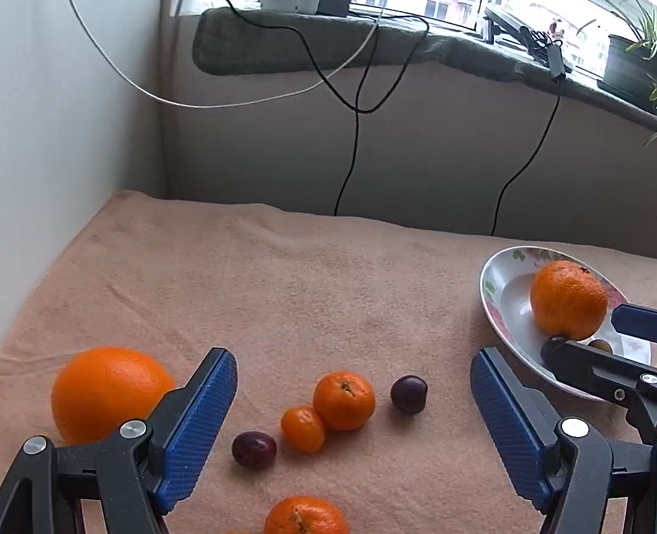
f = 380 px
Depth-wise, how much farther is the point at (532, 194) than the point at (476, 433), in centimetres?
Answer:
29.1
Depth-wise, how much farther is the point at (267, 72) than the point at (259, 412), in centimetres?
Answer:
20.3
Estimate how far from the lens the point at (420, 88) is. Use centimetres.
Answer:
42.5
